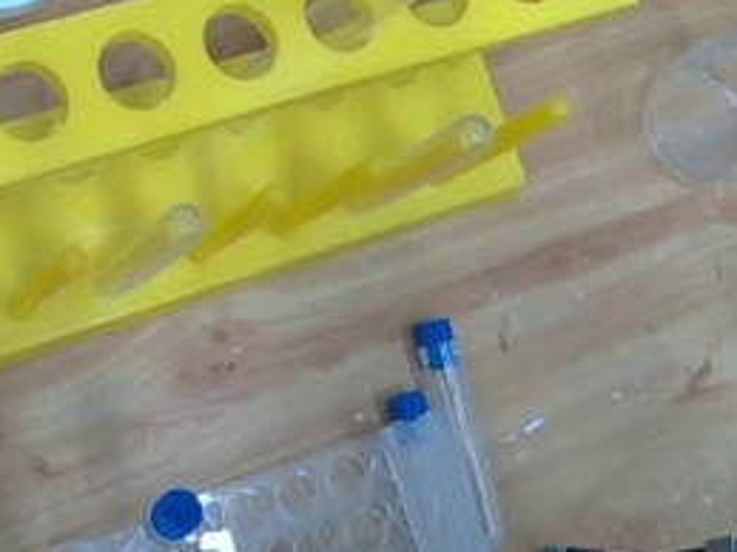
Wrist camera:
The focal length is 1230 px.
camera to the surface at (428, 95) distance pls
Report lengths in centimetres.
46.7 centimetres

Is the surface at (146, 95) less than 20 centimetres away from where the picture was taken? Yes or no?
no

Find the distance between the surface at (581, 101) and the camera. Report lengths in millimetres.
515 millimetres

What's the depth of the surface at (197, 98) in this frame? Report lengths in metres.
0.341 metres

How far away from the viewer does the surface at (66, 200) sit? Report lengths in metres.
0.397 metres

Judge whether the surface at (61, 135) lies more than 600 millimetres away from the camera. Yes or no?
no

